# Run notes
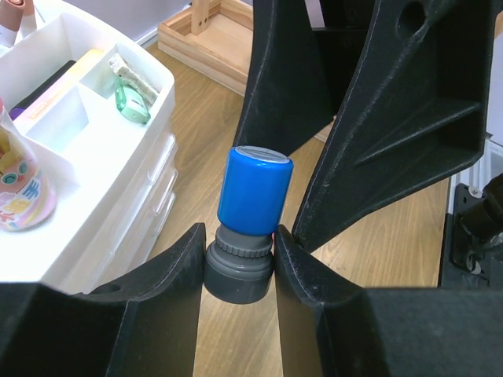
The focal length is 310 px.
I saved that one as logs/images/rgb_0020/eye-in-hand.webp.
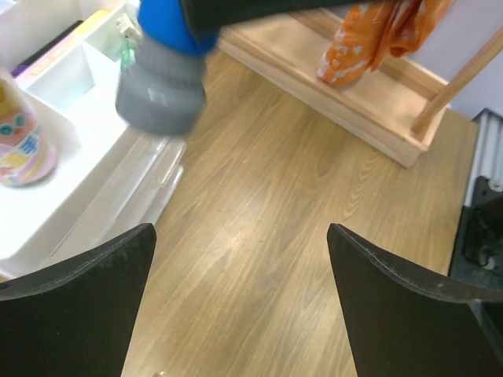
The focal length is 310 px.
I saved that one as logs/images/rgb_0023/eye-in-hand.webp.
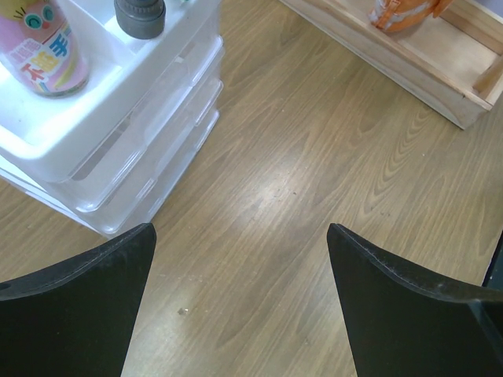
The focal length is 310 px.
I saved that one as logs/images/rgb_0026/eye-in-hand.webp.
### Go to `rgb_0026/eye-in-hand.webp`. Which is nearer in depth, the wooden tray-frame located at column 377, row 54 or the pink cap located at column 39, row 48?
pink cap

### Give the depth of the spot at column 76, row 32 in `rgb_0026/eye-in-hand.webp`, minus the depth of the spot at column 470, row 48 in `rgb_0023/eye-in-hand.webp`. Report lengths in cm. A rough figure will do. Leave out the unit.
-44

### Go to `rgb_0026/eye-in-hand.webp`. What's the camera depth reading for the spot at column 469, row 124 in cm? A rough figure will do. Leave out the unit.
51

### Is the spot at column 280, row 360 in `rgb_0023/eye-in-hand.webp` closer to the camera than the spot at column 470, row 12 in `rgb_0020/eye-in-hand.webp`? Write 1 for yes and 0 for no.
0

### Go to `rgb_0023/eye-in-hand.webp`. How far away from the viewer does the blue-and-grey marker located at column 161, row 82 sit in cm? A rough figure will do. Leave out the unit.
10

